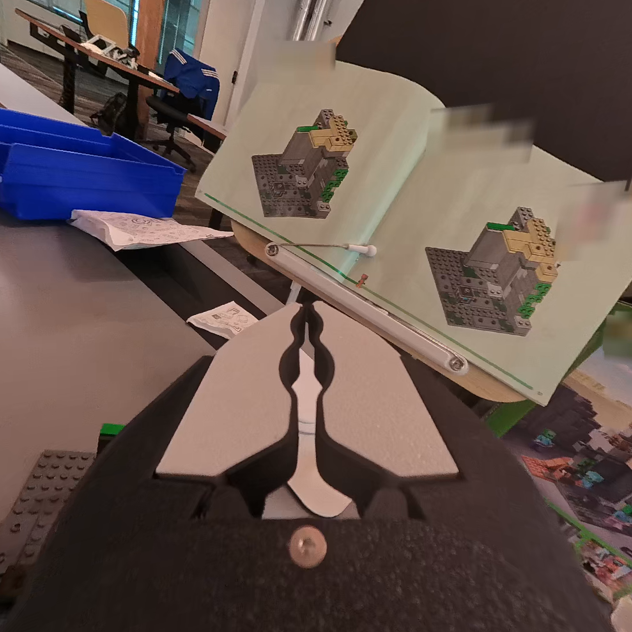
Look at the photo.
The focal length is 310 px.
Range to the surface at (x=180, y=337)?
The surface at (x=180, y=337) sits about 15.6 inches away.
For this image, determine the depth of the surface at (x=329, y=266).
Looks like 11.2 inches.
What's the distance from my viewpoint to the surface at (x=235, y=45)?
I'd estimate 178.2 inches.
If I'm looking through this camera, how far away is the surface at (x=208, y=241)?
95.0 inches.
